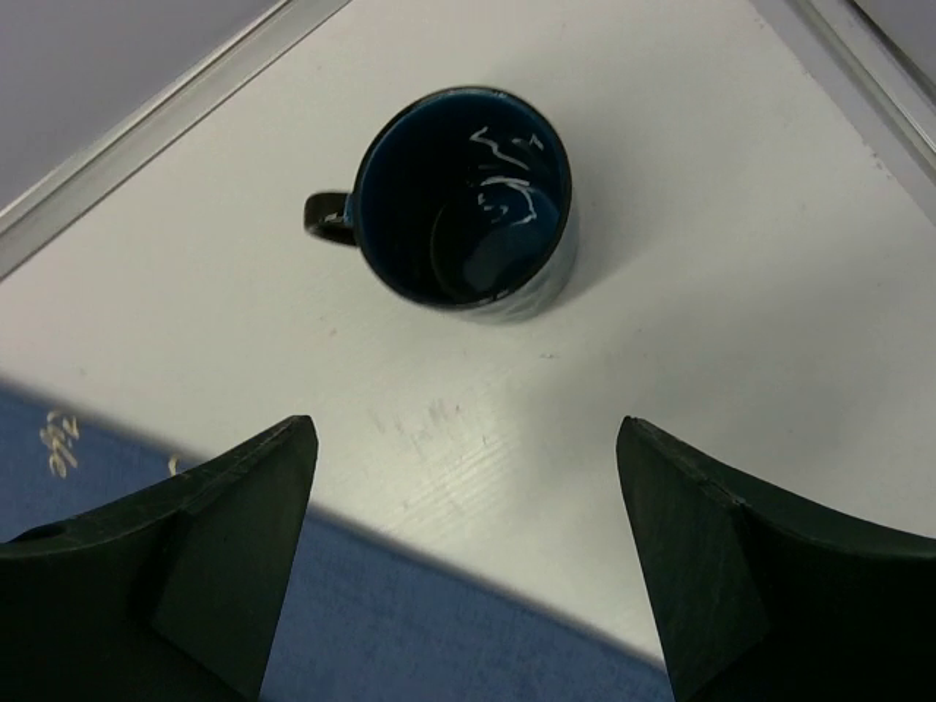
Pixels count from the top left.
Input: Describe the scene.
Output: A dark, glossy mug with a blue-looking inside stands upright on a pale, slightly marked surface, its handle pointing left. Two black gripper fingers reach in from the lower corners. A blue area with some light lettering lies beyond the surface's edge at the bottom, and grey panels with metallic-looking strips border the top corners.
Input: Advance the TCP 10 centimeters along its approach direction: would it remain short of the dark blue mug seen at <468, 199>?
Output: yes
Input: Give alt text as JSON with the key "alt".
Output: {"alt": "Overhead view of a dark mug on a pale surface, with two black gripper fingers in the foreground"}
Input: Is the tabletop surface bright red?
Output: No, the surface is white or pale grey.
